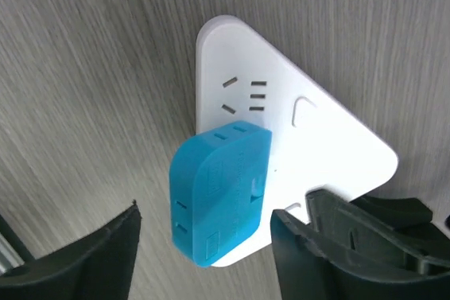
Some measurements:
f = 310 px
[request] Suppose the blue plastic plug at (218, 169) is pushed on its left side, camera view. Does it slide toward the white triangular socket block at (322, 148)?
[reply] yes
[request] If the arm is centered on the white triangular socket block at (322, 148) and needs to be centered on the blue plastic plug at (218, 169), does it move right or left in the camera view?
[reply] left
